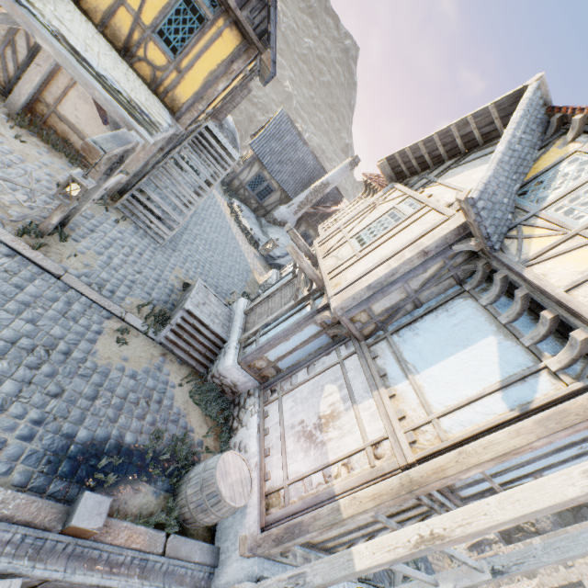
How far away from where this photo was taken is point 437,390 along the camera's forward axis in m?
4.93

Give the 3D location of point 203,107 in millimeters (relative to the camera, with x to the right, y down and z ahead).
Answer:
(-2556, -5255, 8305)

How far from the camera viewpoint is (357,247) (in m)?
7.39

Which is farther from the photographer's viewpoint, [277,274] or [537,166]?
[277,274]

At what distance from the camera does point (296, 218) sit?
67.9 feet

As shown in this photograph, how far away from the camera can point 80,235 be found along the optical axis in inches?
281

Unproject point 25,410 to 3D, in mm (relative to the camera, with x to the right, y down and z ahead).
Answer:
(-3970, 1717, 4344)

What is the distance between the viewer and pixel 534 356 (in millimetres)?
4371

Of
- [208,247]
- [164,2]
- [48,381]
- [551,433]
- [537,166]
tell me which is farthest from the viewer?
[208,247]

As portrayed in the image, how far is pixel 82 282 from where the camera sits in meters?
6.34

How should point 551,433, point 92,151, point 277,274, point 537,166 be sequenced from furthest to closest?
point 277,274, point 537,166, point 92,151, point 551,433

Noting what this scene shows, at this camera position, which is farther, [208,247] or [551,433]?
[208,247]

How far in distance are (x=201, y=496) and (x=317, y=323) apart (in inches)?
159

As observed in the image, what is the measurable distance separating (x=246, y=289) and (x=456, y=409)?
396 inches

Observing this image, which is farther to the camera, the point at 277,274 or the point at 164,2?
the point at 277,274

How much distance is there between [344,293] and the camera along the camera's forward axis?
6309 mm

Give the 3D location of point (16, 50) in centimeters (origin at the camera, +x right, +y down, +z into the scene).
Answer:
(-687, -603, 727)

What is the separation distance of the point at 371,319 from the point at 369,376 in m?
1.21

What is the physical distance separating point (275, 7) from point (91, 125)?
5780mm

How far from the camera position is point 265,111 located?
187ft

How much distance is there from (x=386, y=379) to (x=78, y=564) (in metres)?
5.30

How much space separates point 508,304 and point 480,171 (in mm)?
3332

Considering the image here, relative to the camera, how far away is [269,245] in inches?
322
